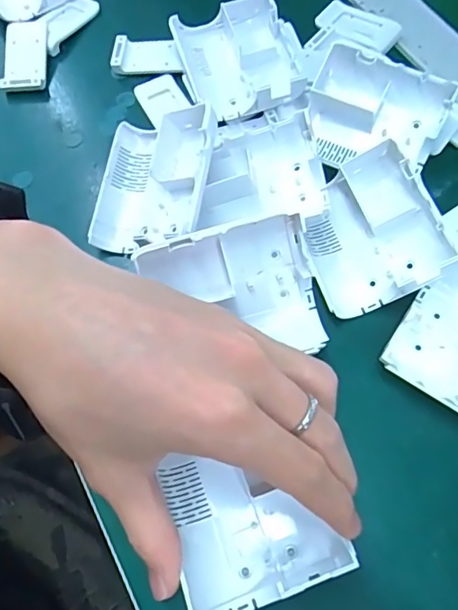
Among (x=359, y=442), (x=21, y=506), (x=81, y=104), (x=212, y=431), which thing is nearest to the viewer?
(x=212, y=431)

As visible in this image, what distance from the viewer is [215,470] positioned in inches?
8.93

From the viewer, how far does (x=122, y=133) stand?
0.984ft

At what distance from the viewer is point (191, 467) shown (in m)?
0.227

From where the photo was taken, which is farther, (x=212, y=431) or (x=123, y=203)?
(x=123, y=203)

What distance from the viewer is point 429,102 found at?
28.9cm

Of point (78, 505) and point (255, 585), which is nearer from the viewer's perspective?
point (255, 585)

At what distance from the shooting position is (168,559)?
195 mm

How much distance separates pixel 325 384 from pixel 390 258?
0.095m

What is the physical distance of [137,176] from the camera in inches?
11.86

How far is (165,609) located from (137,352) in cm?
13.5

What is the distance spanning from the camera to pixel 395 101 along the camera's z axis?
297 millimetres

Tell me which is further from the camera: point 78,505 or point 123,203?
point 78,505

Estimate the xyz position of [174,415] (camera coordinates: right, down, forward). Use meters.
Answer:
(-0.017, 0.035, 0.157)

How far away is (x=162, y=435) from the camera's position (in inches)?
6.35

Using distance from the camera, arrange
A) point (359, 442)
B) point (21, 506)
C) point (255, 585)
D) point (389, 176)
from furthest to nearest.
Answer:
point (21, 506) > point (389, 176) > point (359, 442) > point (255, 585)

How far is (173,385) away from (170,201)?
0.487 feet

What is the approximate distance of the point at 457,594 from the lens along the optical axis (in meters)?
0.215

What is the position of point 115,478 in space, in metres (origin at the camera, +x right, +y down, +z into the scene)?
(-0.040, 0.062, 0.180)

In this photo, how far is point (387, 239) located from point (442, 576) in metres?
0.162

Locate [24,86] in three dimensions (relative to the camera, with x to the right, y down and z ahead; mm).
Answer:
(-137, -146, 337)

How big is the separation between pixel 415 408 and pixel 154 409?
0.146 meters
